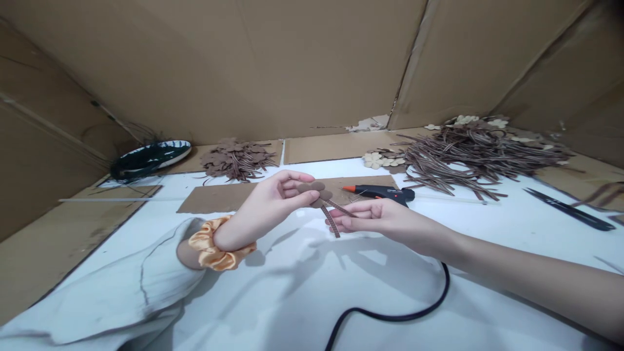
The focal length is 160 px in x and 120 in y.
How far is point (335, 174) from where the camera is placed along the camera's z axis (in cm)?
35.6

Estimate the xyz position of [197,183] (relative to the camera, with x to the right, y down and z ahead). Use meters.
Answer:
(-0.277, 0.032, 0.363)

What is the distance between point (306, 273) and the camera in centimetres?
20.3

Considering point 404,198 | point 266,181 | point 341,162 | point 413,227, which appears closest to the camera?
point 413,227

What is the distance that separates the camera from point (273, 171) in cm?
38.3

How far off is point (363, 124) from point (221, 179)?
1.657 ft

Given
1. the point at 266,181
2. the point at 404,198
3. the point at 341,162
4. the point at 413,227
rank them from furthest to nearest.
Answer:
the point at 341,162 > the point at 404,198 > the point at 266,181 > the point at 413,227

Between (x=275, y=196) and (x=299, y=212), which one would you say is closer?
(x=275, y=196)

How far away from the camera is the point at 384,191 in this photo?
0.917ft

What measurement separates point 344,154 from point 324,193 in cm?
25.0

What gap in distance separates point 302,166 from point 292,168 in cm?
2.6

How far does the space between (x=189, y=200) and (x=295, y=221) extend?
233 millimetres

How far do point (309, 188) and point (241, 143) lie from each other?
0.34 metres

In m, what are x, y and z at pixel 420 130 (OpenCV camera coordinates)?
(0.329, -0.184, 0.501)

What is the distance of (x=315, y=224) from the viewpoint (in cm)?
25.9

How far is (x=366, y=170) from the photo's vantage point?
0.36 m

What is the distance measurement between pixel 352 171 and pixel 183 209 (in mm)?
360

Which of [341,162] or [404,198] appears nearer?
[404,198]

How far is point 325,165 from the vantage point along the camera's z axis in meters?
0.39

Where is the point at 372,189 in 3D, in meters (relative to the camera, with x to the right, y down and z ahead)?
(0.099, 0.038, 0.284)

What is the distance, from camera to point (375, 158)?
0.38 meters

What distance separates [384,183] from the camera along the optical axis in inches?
12.90

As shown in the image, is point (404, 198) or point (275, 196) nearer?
point (275, 196)
